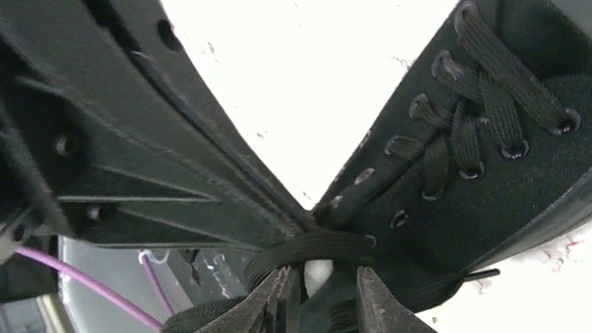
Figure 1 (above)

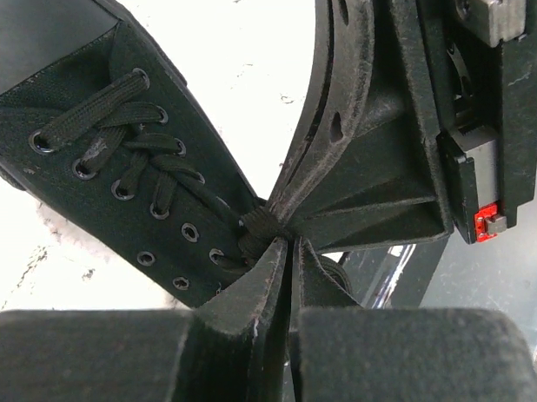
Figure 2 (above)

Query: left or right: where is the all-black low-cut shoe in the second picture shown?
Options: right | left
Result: left
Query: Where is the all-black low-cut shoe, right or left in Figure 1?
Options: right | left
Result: right
